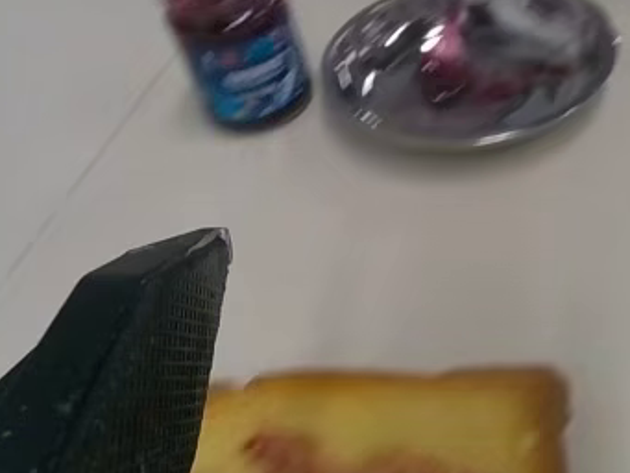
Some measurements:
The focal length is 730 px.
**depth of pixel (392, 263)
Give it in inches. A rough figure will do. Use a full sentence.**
From the lens, pixel (392, 263) is about 11 in away.

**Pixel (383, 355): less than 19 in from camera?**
Yep.

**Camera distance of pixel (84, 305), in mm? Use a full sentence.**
The depth of pixel (84, 305) is 77 mm.

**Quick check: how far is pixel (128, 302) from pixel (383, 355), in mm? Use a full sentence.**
Pixel (128, 302) and pixel (383, 355) are 193 mm apart.

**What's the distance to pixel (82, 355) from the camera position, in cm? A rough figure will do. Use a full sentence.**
In camera coordinates, pixel (82, 355) has a depth of 7 cm.

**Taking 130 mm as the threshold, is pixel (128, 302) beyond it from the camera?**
Nope.

